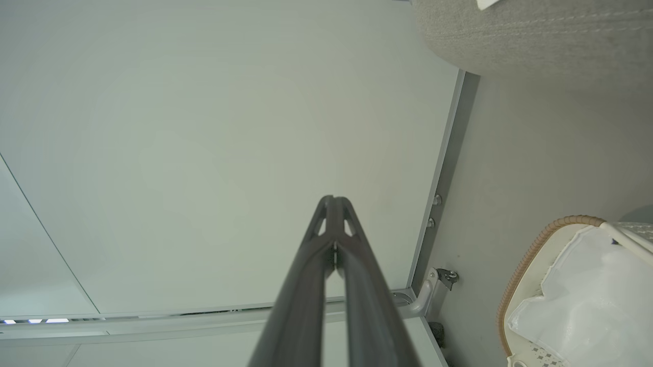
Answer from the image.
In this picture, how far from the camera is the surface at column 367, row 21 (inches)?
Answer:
21.7 inches
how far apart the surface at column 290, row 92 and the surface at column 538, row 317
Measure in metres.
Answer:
0.655 metres
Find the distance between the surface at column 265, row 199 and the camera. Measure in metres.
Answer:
0.736 metres
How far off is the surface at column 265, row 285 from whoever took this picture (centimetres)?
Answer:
90.3 centimetres
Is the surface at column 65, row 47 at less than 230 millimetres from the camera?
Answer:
No
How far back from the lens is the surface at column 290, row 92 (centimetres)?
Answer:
60.7 centimetres
